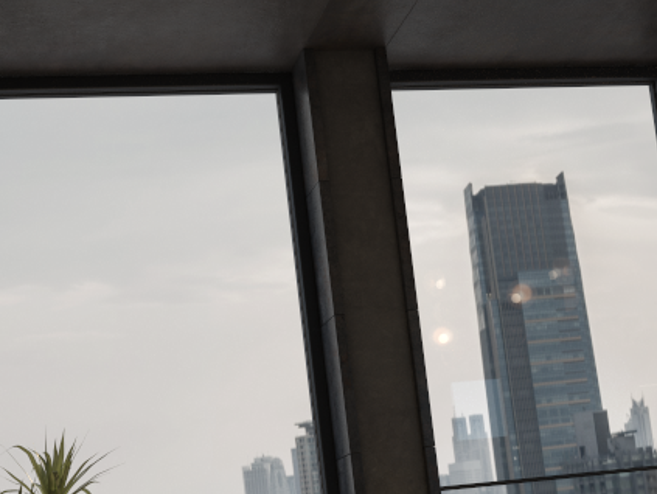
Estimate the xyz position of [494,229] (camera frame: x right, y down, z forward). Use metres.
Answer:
(0.78, -0.08, 6.51)

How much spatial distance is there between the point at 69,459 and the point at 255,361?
1355 mm

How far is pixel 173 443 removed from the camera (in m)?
5.89

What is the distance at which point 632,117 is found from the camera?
6.83 meters

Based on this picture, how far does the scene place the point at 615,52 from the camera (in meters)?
6.67

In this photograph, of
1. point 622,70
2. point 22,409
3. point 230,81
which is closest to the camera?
point 22,409

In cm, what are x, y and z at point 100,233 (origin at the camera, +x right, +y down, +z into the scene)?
(-100, -5, 606)

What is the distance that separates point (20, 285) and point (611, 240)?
9.12 ft

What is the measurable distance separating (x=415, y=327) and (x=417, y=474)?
0.64m

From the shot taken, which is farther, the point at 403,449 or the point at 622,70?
the point at 622,70

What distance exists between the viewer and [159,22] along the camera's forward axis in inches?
227

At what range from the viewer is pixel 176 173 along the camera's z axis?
6213 mm

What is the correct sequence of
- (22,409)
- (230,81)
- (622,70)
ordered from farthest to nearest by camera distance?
(622,70) > (230,81) > (22,409)

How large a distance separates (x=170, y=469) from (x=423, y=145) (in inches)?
76.5

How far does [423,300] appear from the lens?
633cm

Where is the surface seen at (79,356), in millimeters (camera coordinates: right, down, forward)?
(-1069, 472, 5893)

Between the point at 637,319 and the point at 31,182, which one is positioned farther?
the point at 637,319

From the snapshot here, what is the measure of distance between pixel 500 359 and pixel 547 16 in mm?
1540

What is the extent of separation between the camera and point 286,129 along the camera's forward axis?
6.35m

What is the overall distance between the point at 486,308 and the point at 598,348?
1.91 feet

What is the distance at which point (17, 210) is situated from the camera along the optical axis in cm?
600

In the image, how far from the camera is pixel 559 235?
21.6ft

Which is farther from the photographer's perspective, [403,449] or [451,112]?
[451,112]
